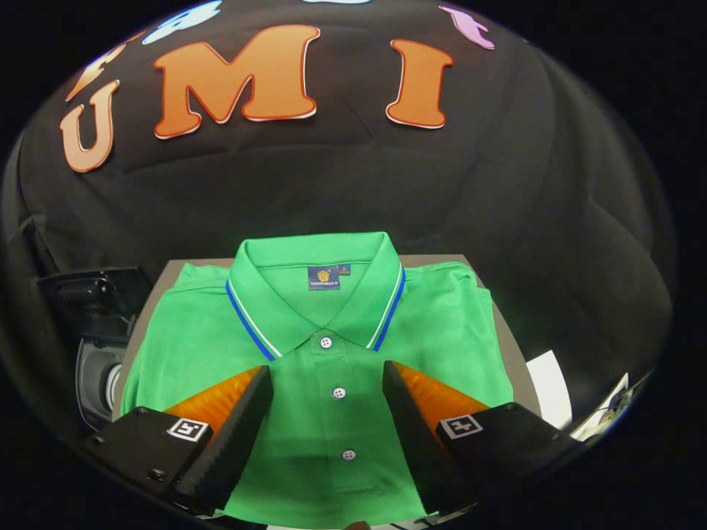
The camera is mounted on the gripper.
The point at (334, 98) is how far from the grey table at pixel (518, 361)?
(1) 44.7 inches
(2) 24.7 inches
(2)
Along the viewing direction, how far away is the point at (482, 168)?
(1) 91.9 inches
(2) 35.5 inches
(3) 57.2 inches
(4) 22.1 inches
(4)
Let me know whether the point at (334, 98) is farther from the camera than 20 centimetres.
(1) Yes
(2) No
(1)
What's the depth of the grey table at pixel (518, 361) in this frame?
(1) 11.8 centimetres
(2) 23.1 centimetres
(2)
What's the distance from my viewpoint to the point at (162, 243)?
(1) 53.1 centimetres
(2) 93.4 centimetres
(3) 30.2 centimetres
(1)
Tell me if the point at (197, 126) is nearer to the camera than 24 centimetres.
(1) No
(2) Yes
(1)
